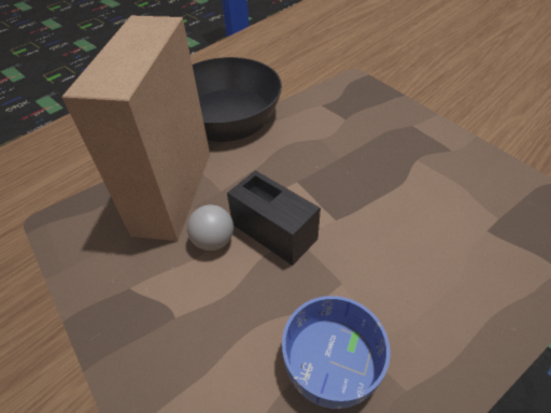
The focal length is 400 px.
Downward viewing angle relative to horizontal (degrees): 49
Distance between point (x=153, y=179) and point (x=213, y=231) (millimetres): 64
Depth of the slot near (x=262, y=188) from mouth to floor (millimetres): 12
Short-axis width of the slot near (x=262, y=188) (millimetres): 17
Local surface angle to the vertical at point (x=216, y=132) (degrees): 24
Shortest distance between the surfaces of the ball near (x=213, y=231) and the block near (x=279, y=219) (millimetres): 5
